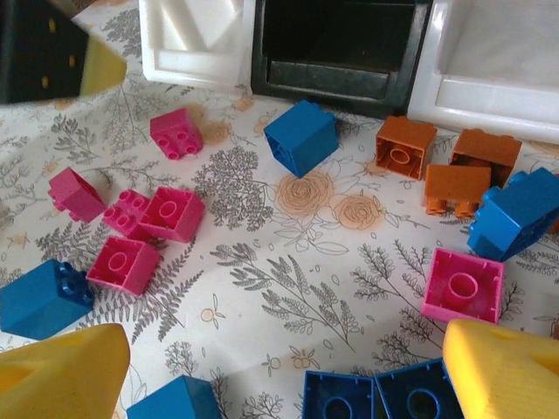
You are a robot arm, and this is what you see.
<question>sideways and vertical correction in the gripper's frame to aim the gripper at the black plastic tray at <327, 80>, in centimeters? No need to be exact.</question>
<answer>The alignment correction needed for the black plastic tray at <327, 80> in the end effector's frame is 3 centimeters right and 5 centimeters up.</answer>
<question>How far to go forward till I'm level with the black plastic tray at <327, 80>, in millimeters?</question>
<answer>182 millimeters in the pointing direction.</answer>
